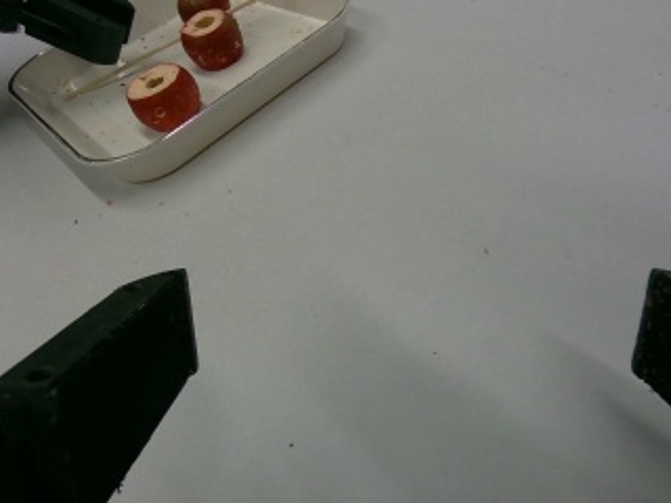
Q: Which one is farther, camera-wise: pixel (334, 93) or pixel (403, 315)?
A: pixel (334, 93)
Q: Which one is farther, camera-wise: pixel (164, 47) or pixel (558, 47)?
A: pixel (164, 47)
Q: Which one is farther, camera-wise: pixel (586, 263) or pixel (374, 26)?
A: pixel (374, 26)
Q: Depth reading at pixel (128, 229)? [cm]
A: 18.6
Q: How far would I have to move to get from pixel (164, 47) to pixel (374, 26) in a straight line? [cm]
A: 12.6
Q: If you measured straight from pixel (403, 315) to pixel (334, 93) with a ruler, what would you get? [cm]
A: 12.1
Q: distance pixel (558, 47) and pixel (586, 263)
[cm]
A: 11.3
